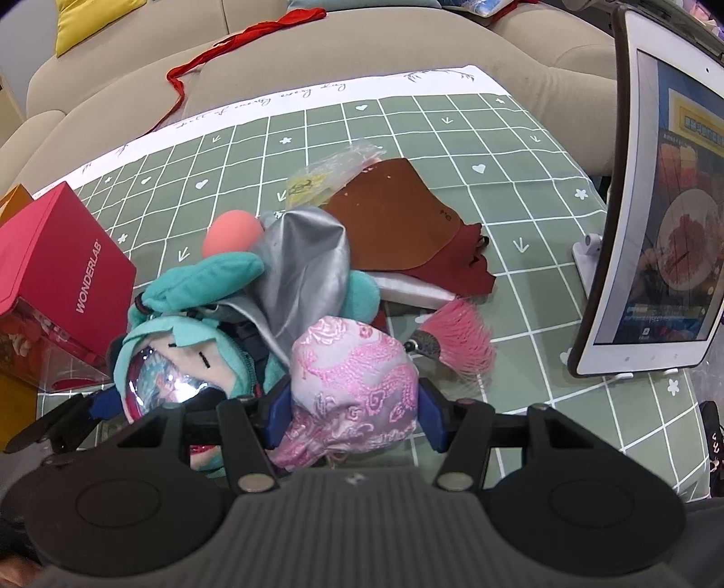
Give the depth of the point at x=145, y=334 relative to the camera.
172 mm
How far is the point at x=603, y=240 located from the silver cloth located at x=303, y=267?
159 mm
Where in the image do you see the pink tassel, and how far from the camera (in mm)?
x=462, y=339, 172 mm
